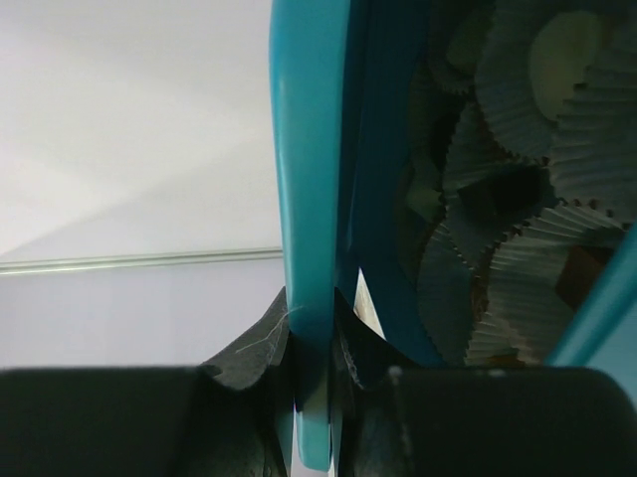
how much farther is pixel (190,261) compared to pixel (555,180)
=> 39 inches
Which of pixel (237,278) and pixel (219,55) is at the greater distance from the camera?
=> pixel (237,278)
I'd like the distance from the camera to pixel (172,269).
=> 44 inches
